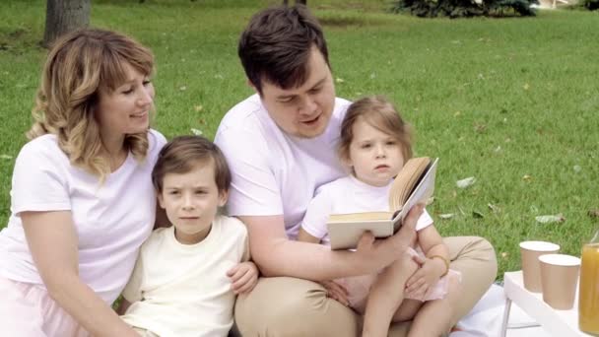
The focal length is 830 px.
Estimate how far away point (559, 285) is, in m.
2.430
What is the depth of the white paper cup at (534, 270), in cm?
260.5
